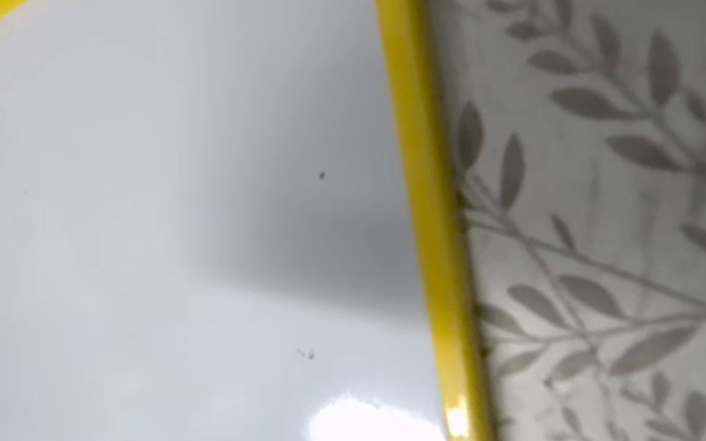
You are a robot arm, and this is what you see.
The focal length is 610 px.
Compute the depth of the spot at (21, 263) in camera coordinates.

Roughly 178 mm.

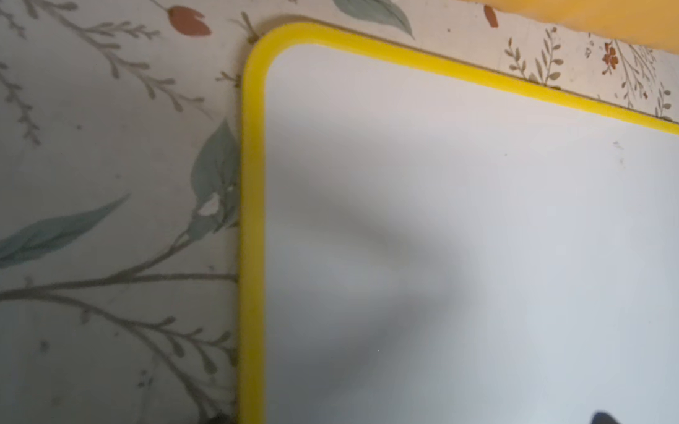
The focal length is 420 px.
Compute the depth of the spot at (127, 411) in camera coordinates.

Roughly 99 mm.

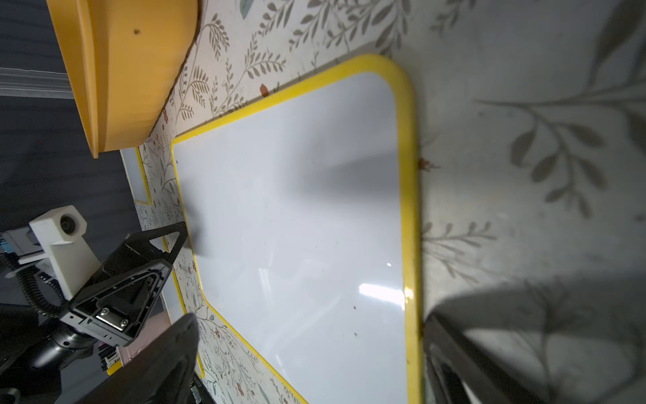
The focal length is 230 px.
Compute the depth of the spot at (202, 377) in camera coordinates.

Roughly 473 mm.

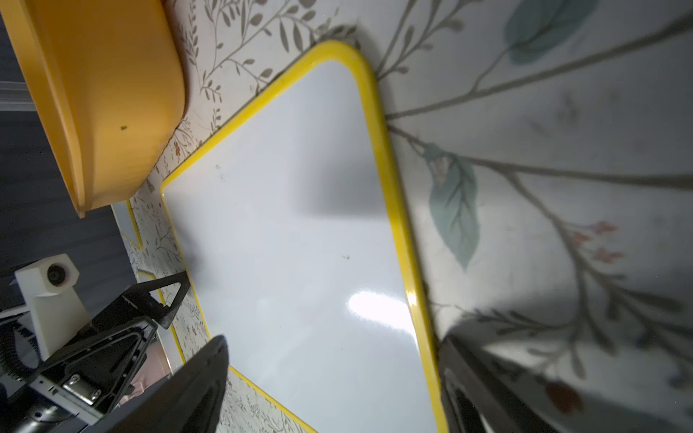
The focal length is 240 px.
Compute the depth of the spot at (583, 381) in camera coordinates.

Roughly 68 mm.

